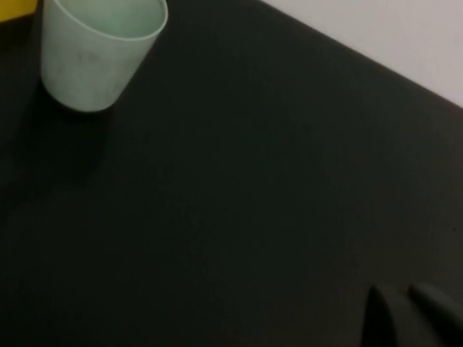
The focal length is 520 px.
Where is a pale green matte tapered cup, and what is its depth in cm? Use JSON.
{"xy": [100, 34], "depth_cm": 31.6}
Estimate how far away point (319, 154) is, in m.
0.478
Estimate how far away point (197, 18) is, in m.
0.515
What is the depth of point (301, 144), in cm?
47.5
